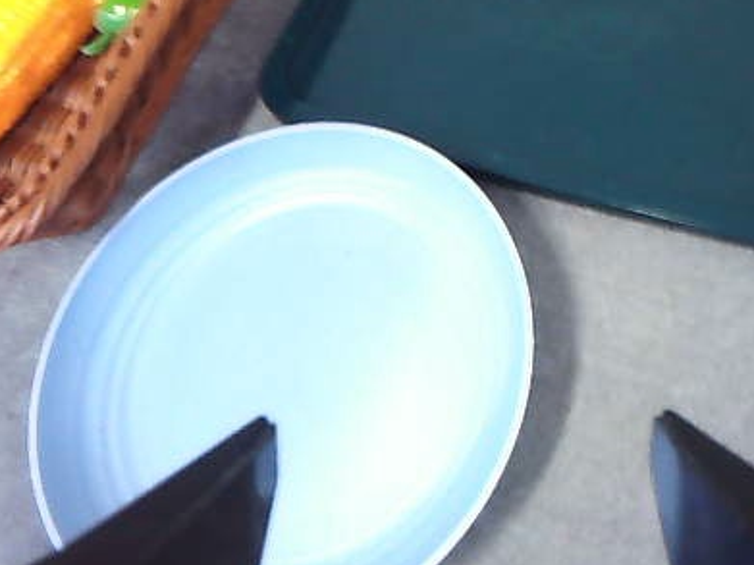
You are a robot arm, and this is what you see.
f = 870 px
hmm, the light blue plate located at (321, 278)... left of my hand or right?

Left, that's it.

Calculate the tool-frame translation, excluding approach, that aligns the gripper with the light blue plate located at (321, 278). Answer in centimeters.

It's 5.9 centimeters left and 7.5 centimeters down.

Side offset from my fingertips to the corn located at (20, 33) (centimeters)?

It's 19.9 centimeters left.

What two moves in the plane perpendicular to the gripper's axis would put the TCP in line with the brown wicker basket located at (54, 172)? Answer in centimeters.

It's 15.7 centimeters left and 2.8 centimeters down.

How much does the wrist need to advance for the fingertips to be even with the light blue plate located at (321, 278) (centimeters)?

22.3 centimeters.

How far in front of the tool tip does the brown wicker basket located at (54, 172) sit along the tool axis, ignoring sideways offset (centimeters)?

Close to 21.8 centimeters.

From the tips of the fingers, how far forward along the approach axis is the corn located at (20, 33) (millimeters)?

That'd be 294 millimeters.

